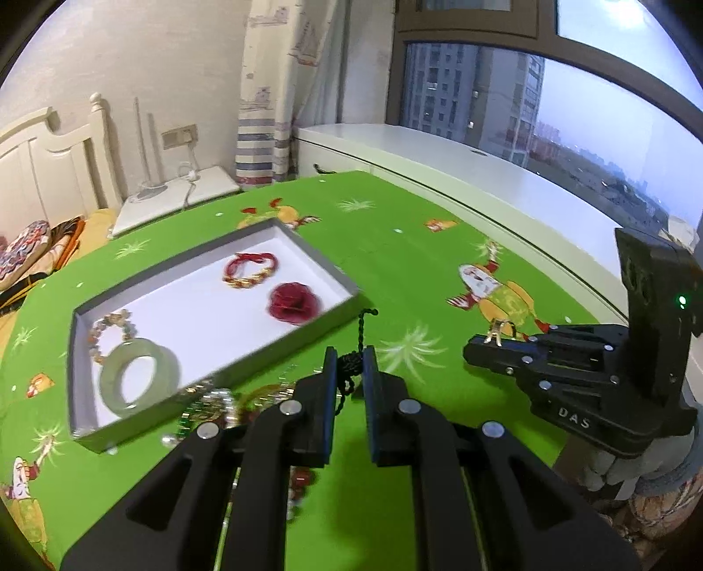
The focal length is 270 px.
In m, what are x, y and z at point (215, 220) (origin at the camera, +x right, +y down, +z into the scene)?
(-0.217, -0.110, 0.390)

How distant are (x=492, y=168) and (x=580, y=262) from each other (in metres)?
0.363

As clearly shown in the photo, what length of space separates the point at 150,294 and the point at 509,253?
1.623ft

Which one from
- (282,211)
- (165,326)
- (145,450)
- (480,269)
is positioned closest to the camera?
(145,450)

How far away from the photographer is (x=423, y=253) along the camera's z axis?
1.127ft

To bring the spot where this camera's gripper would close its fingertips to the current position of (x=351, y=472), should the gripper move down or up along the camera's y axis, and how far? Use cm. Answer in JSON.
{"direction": "down", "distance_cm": 8.8}

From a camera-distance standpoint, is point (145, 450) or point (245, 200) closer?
point (145, 450)

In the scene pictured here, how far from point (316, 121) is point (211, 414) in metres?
0.947

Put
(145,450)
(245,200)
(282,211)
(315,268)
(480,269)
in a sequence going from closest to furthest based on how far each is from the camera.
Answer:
(145,450) < (315,268) < (480,269) < (282,211) < (245,200)

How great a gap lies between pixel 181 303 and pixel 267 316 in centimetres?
10.3

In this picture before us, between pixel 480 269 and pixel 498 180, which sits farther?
pixel 498 180

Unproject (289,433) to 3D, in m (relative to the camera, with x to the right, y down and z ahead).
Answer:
(-0.019, 0.044, 0.073)

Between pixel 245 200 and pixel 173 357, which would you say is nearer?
pixel 173 357

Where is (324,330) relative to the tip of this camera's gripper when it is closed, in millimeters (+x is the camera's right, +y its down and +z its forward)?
(-22, 1, 101)

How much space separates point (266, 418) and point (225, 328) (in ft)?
0.593

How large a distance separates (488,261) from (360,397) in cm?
26.7

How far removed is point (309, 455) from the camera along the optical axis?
2.62 inches

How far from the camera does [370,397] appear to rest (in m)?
0.088

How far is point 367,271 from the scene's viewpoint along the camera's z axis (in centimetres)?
30.9

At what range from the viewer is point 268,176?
97.2 centimetres

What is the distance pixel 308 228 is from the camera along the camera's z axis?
374 millimetres

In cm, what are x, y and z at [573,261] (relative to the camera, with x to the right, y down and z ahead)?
(31.3, -3.9, 28.6)

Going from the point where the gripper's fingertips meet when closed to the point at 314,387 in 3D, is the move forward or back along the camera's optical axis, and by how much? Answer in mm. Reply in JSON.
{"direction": "back", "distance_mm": 37}

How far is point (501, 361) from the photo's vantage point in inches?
6.19

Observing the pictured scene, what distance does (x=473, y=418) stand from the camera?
182 millimetres

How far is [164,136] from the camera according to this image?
2.892ft

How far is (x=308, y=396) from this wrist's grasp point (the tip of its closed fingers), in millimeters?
45
